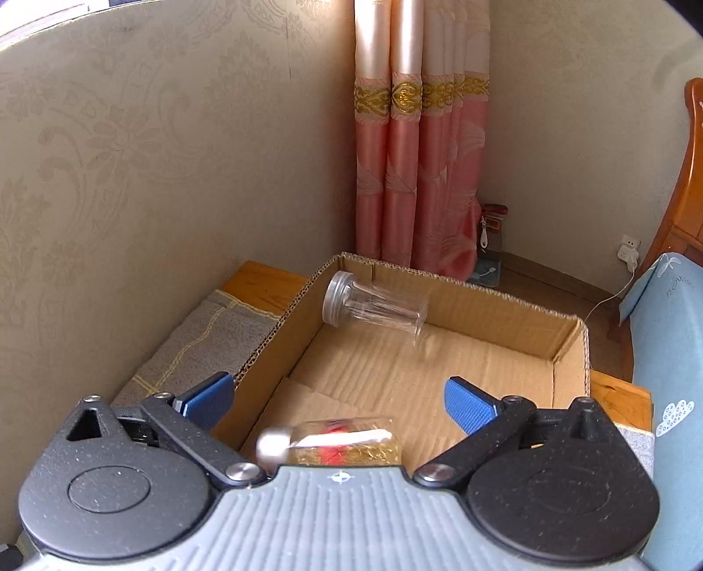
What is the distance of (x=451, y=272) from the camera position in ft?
2.966

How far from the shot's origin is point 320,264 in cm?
64.7

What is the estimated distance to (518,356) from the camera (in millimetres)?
289

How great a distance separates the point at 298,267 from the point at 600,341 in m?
1.065

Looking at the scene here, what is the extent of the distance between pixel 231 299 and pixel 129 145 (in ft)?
0.695

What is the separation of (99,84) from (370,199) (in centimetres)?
47.6

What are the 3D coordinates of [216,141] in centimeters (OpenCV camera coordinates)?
(-14.1, -18.3, 32.4)

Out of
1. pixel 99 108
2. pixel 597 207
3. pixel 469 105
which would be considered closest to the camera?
pixel 99 108

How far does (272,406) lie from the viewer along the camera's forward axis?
25.9cm

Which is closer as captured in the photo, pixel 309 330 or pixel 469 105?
pixel 309 330

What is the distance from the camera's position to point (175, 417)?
2.98 inches

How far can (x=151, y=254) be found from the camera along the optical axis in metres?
0.304

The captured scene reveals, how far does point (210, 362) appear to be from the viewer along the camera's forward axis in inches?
12.19

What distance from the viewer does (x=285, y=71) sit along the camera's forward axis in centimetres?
36.4

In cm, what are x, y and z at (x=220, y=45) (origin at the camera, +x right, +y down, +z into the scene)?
(-13.2, -28.2, 26.1)

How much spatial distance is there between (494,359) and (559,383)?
71 mm

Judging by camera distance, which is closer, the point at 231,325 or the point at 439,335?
the point at 439,335

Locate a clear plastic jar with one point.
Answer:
(374, 305)
